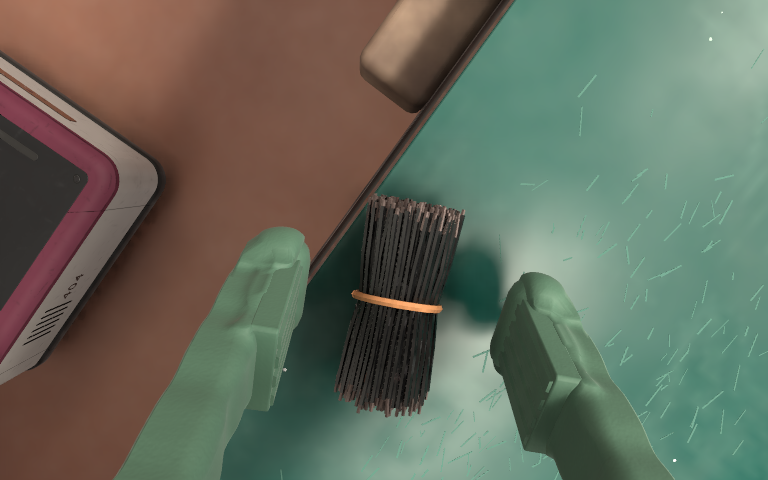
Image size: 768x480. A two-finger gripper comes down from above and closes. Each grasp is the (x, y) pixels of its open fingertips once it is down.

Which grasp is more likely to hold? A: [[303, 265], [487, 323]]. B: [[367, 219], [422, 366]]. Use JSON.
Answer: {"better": "A", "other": "too_narrow"}

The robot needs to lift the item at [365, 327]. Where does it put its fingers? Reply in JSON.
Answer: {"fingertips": [[315, 280], [473, 307]]}

